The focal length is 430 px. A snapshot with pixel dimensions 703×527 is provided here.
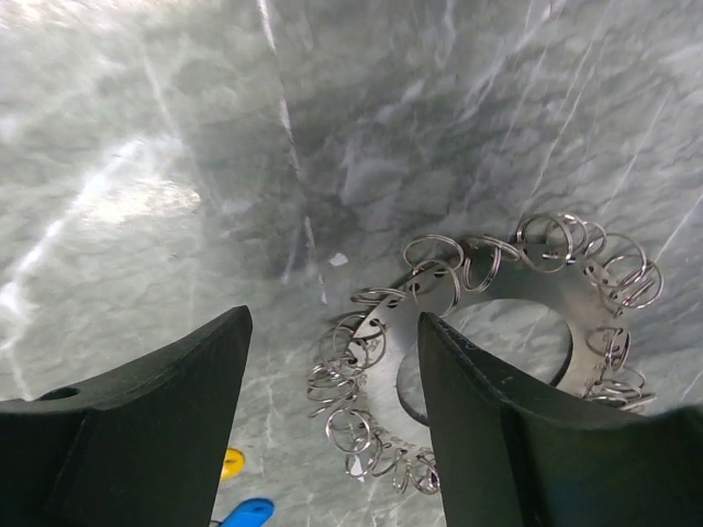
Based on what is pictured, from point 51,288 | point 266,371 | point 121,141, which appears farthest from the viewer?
point 266,371

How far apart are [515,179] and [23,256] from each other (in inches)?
6.97

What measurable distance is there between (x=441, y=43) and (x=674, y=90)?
8.7 cm

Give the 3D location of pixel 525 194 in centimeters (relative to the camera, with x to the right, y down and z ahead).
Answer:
(6.6, -2.7, 16.1)

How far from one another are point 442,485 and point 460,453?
25 mm

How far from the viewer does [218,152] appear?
0.454 ft

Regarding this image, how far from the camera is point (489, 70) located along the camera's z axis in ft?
0.45

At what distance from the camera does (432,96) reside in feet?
0.45

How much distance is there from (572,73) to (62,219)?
0.579ft

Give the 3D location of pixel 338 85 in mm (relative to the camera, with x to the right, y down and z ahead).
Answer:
(-3, -56, 132)

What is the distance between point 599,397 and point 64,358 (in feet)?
0.86

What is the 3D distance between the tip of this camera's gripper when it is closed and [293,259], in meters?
0.03

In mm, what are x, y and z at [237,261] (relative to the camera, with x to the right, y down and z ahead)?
(-42, -2, 160)

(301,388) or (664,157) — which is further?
(301,388)

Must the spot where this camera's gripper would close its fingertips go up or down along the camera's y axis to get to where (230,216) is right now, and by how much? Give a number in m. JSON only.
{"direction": "up", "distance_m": 0.035}

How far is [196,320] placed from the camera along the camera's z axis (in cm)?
17.2

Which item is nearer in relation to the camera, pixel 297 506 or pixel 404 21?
pixel 404 21

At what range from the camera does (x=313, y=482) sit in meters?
0.24

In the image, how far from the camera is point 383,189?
153 millimetres

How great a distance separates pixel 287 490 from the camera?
0.794ft

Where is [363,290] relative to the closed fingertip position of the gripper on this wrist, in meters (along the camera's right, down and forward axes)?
(0.011, -0.008, 0.025)

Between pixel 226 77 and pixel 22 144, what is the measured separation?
0.07 m

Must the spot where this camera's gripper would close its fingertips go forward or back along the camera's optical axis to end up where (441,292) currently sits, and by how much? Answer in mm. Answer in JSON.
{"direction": "forward", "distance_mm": 31}

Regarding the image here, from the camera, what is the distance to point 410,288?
0.582ft

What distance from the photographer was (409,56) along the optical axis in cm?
13.1

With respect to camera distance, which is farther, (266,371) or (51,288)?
(266,371)

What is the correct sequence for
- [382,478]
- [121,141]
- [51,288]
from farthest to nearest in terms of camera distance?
[382,478] → [51,288] → [121,141]
